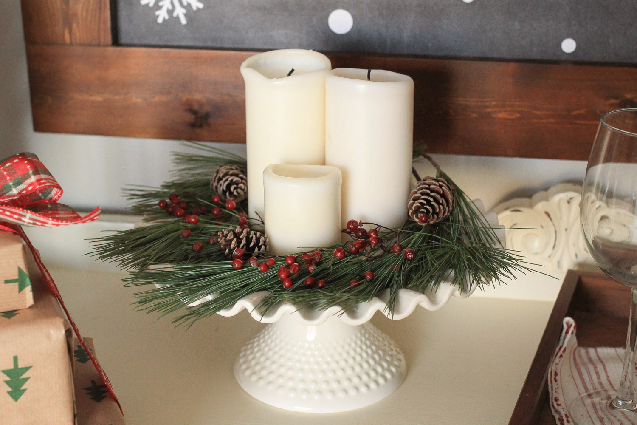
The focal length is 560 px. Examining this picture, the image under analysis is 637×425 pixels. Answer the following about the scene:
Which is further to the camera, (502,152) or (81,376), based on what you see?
(502,152)

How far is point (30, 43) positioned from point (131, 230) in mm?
362

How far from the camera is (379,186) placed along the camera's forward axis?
1.68ft

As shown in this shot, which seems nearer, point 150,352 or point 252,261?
point 252,261

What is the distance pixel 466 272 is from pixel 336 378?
15 cm

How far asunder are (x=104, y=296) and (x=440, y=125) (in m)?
0.48

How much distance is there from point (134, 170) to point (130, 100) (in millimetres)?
109

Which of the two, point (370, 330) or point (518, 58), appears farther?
point (518, 58)

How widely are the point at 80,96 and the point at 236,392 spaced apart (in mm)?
459

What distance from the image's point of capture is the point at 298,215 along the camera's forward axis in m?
0.47

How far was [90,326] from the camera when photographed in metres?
0.66

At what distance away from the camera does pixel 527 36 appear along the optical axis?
0.67m

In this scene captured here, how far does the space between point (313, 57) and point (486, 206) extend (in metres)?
0.34

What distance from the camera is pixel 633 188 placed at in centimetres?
39

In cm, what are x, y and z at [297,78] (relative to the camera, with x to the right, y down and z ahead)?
(-2, -12, 49)

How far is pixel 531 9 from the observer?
0.66 m

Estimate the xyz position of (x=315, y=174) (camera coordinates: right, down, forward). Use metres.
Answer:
(0.00, -0.03, 0.50)

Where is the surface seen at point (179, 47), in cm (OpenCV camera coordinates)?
(-18, -21, 72)

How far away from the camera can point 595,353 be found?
0.56 meters

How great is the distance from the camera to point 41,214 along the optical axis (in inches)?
15.1

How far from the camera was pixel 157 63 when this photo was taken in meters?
0.72

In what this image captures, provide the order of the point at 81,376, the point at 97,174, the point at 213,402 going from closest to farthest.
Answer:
the point at 81,376, the point at 213,402, the point at 97,174

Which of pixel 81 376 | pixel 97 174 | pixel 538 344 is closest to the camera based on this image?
pixel 81 376
